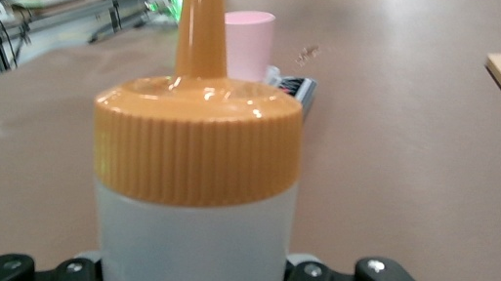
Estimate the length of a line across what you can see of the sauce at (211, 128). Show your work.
Actual size: about 5.2 cm
Edge pixels: (94, 128), (301, 128)
Size in pixels = 301 - 94 = 207 px
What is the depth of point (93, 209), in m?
0.345
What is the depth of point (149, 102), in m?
0.089
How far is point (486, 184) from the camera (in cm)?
32.3
